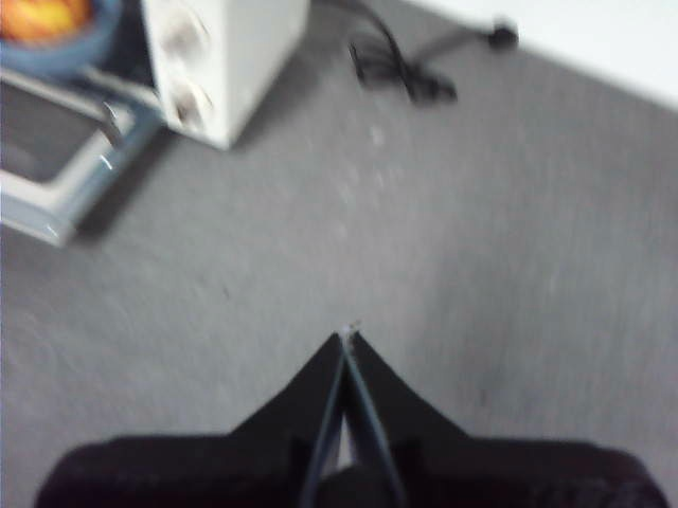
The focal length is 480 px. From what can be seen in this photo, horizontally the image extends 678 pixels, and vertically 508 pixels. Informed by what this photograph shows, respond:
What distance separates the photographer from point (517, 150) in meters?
0.576

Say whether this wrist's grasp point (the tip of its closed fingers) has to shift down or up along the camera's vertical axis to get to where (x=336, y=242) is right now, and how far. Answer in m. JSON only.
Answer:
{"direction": "up", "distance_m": 0.035}

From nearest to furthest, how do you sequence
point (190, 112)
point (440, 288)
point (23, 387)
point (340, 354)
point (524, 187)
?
point (340, 354) → point (23, 387) → point (190, 112) → point (440, 288) → point (524, 187)

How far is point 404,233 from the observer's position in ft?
1.603

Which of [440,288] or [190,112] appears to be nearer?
[190,112]

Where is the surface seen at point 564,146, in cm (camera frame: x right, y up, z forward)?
(26.8, 13.2, 59.5)

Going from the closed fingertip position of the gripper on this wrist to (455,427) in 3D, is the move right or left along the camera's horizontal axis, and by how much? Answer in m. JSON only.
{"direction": "right", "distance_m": 0.019}

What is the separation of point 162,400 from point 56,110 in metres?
0.312

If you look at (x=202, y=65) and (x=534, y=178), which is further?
(x=534, y=178)

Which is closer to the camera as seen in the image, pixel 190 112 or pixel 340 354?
pixel 340 354

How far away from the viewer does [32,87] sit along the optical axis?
19.02 inches

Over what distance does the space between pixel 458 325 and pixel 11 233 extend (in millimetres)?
404

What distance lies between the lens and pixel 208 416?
14.72 inches

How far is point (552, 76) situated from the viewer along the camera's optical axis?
0.657 m

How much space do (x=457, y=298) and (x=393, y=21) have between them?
15.78 inches

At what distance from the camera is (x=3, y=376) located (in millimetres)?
359

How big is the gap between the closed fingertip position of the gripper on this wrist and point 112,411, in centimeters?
30.4

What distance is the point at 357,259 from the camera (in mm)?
464

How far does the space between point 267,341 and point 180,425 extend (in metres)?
0.092

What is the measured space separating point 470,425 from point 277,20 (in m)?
0.414

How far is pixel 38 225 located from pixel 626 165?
63.9cm

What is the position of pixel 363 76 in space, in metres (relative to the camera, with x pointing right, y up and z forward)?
(0.020, 0.213, 0.578)

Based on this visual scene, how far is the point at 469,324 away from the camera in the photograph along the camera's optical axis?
455 mm

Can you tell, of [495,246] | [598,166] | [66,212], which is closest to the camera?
[66,212]

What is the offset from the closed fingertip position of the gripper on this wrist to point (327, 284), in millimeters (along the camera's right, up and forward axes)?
(-18, -4, 313)

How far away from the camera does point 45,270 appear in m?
0.401

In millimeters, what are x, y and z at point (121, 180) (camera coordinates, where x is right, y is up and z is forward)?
(-214, 68, 455)
